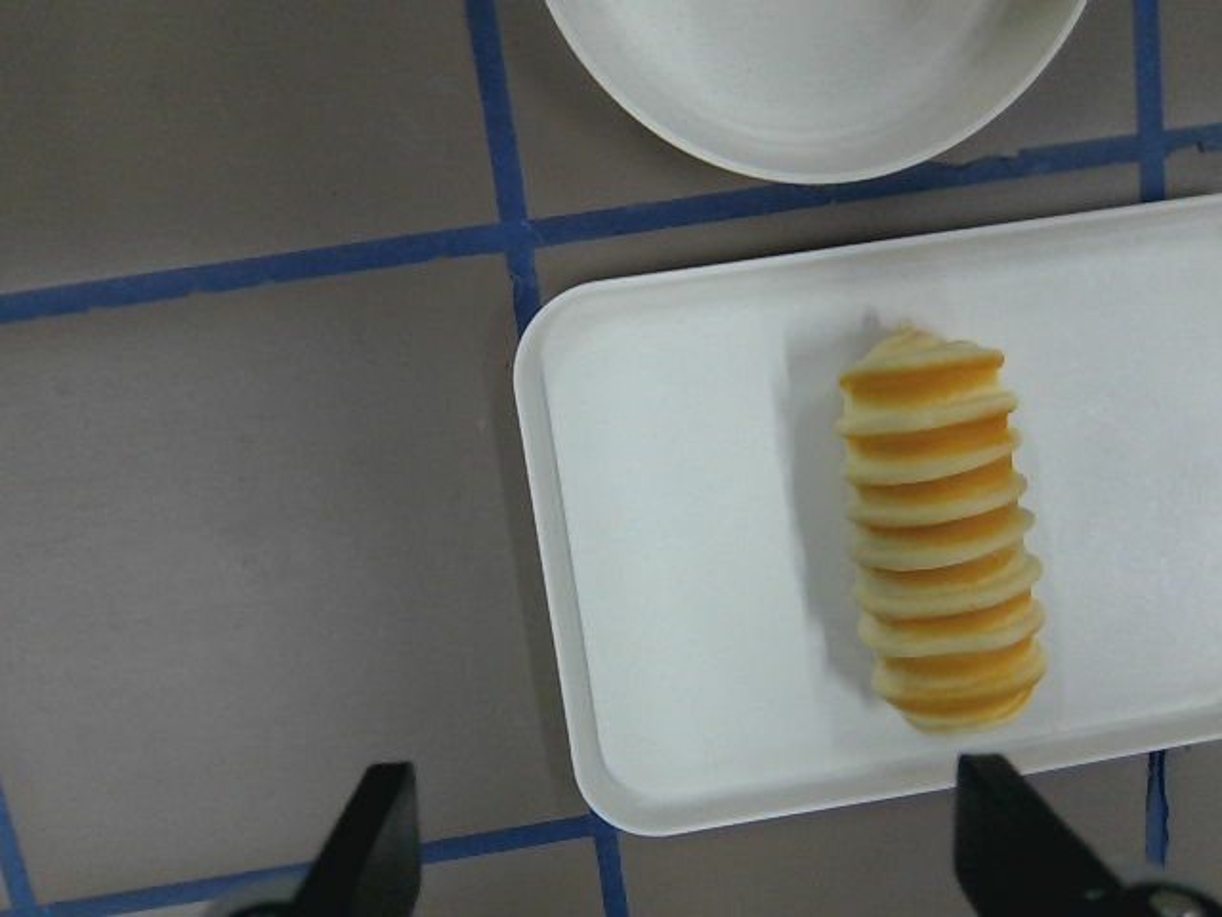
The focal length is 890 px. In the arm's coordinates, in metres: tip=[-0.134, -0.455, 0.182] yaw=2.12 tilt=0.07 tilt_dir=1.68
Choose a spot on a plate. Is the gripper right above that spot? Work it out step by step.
Plate: pixel (680, 400)
Spot straight below the gripper: (614, 539)
Error right in the image ≈ 0.026 m
Error up in the image ≈ 0.054 m
Image right, in the arm's axes = (cos(yaw), sin(yaw)) = (cos(2.12), sin(2.12)) = (-0.522, 0.853)
Image up, in the arm's axes = (-sin(yaw), cos(yaw)) = (-0.853, -0.522)
Move = error right * image right + error up * image up = 0.026 * (-0.522, 0.853) + 0.054 * (-0.853, -0.522) = (-0.060, -0.006) m
New position = tip + move = (-0.134, -0.455) + (-0.060, -0.006) = (-0.194, -0.461) m
Distance to move = sqrt((-0.060)^2 + (-0.006)^2) = 0.060 m
Lined up (within 0.02 m)? 0.060 >= 0.02, so no
